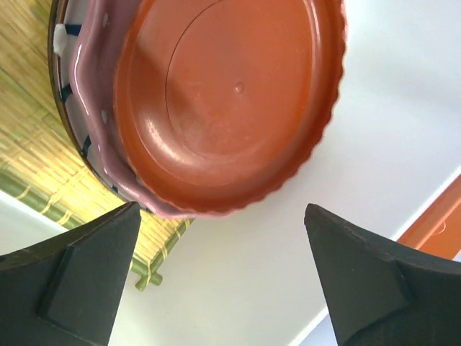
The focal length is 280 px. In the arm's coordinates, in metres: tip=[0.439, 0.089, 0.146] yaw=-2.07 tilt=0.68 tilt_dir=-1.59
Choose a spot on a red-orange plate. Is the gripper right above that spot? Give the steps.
Red-orange plate: pixel (226, 83)
Where the gripper would land: (174, 165)
Gap right in the picture ≈ 0.044 m
Gap up in the picture ≈ 0.046 m
Picture right, in the arm's axes = (cos(yaw), sin(yaw)) = (cos(-2.07), sin(-2.07)) = (-0.479, -0.878)
Picture up, in the arm's axes = (-sin(yaw), cos(yaw)) = (0.878, -0.479)
Move = gap right × picture right + gap up × picture up = 0.044 × (-0.479, -0.878) + 0.046 × (0.878, -0.479) = (0.019, -0.061) m
Goal = tip + move = (0.439, 0.089) + (0.019, -0.061) = (0.458, 0.028) m
Distance to move = √(0.019² + (-0.061)²) = 0.064 m
Lined up (within 0.02 m)? 0.064 ≥ 0.02, so no
